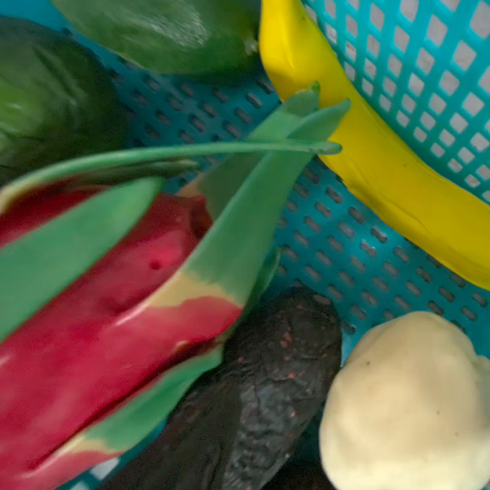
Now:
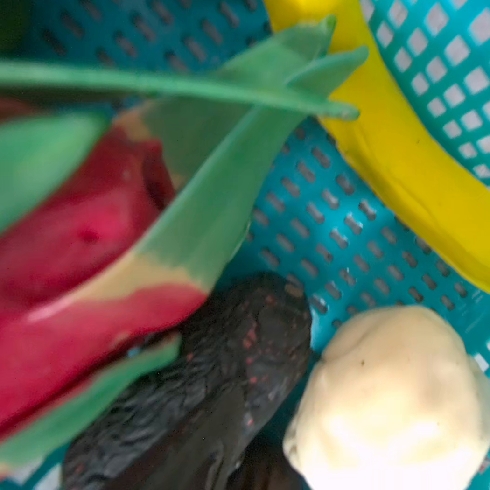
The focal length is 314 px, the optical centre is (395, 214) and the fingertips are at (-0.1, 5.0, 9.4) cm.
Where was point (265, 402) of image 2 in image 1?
[305, 396]
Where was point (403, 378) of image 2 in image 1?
[402, 372]
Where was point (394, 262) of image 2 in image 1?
[410, 278]
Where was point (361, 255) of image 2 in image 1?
[379, 276]
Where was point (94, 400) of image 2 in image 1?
[163, 394]
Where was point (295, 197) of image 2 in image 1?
[317, 232]
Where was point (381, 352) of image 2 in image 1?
[383, 351]
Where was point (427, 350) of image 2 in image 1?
[425, 345]
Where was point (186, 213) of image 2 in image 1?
[218, 240]
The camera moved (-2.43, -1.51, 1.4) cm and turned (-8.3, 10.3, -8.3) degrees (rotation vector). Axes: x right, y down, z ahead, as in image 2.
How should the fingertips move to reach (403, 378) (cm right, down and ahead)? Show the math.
Same point in image 1: (402, 372)
Lens distortion: small
With the camera's turn undone = (402, 372) rotated by (8.3, -10.3, 8.3) degrees = (328, 316)
Shift in x = 328 - 403 = -75 px
Pixels from centre = 328 - 395 = -67 px
Depth = (focal length * move right - pixels from centre * move ahead) / shift = (314 * (-2.43) - (-67) * 1.4) / (-75) = (-763.02 - (-93.8)) / (-75) = -669.22 / (-75) = 8.9 cm
Right of the camera ≈ 0.2 cm
Down from the camera ≈ 4.4 cm
From the fingertips = (right, down, depth) - fingertips = (0.2, 4.4, 8.9) - (-0.1, 5.0, 9.4) = (0.3, -0.6, -0.5) cm
Would closing now pinch that exact spot? yes
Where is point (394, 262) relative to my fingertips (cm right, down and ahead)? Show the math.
Same point in image 1: (410, 278)
Lens distortion: small
With the camera's turn undone = (410, 278) rotated by (8.3, -10.3, 8.3) degrees = (348, 229)
Shift in x = 348 - 394 = -46 px
Pixels from centre = 348 - 395 = -47 px
Depth = (focal length * move right - pixels from centre * move ahead) / shift = (314 * (-2.43) - (-47) * 1.4) / (-46) = (-763.02 - (-65.8)) / (-46) = -697.22 / (-46) = 15.2 cm
Right of the camera = (x - centre x) * depth / focal length = (394 - 395) * 15.2 / 314 = 0.0 cm
Down from the camera = (y - centre y) * depth / focal length = (262 - 214) * 15.2 / 314 = 2.3 cm
From the fingertips = (right, down, depth) - fingertips = (0.0, 2.3, 15.2) - (-0.1, 5.0, 9.4) = (0.1, -2.7, 5.8) cm
Would closing now pinch that exact spot? no
